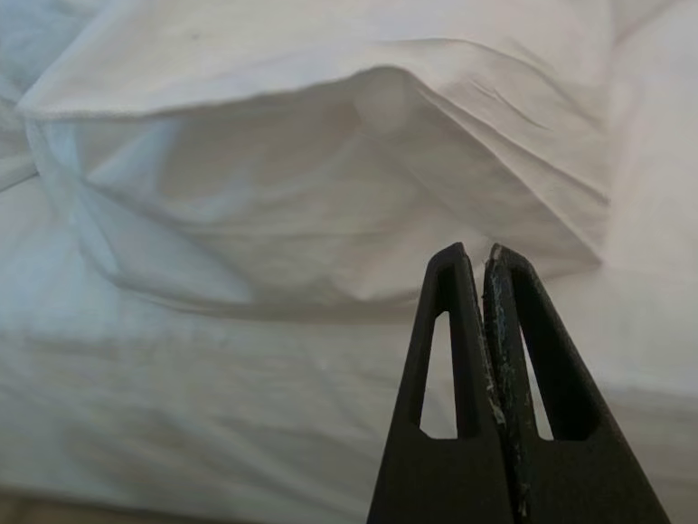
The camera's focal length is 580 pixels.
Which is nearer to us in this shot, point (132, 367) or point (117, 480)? Point (132, 367).
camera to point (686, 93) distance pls About 15.9 inches.
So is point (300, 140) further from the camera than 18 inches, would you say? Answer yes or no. No.
